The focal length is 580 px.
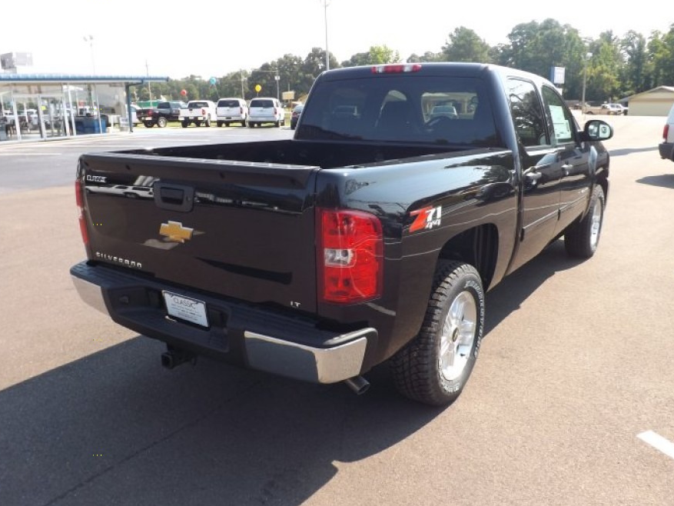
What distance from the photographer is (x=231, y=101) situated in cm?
3846

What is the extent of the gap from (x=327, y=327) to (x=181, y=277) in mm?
910

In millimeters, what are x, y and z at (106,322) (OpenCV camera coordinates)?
(-1855, 559, 4634)

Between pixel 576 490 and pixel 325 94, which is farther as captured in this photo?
pixel 325 94

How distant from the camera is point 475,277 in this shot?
11.0 ft

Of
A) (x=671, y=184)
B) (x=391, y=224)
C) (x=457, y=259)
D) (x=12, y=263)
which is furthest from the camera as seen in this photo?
(x=671, y=184)

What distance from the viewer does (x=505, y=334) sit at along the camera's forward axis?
4.40 metres

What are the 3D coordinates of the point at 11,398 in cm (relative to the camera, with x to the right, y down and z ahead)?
(-194, 87, 344)

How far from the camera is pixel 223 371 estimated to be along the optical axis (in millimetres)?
3850

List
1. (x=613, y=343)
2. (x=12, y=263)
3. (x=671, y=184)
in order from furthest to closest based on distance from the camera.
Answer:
(x=671, y=184)
(x=12, y=263)
(x=613, y=343)

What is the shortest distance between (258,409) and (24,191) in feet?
34.4

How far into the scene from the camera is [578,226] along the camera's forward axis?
6.31 metres

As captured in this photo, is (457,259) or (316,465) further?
(457,259)

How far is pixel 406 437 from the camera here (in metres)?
3.07

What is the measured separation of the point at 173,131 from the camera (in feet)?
113

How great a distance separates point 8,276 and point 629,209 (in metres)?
9.16

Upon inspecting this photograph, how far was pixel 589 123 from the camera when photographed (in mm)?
5648

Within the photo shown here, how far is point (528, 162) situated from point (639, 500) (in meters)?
2.29

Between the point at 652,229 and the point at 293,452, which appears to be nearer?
the point at 293,452

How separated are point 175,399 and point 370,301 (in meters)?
1.57

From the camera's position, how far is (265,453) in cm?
293

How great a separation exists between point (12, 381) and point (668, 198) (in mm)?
11138

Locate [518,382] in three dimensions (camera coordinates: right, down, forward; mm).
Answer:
(1144, 816, 3654)
